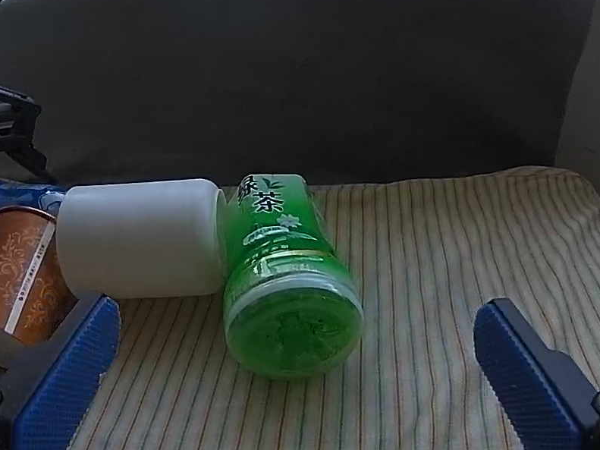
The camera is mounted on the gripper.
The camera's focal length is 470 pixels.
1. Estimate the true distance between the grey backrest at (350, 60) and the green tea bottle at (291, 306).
9.6 inches
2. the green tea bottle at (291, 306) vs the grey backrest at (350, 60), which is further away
The grey backrest
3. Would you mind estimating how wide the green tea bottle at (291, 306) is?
2.3 inches
